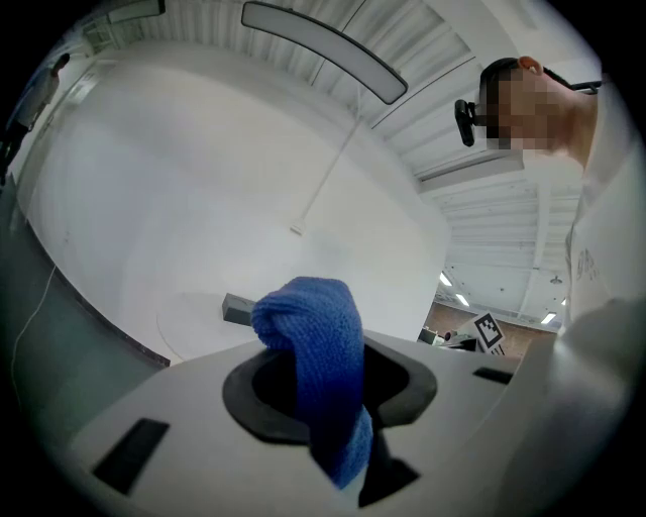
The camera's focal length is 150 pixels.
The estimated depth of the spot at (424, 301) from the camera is 1.67 metres.
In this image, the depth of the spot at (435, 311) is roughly 5.11 metres.
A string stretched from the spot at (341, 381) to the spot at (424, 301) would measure 2.09 metres.
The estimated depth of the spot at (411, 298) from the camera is 1.54 metres.
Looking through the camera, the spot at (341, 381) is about 0.07 metres away.
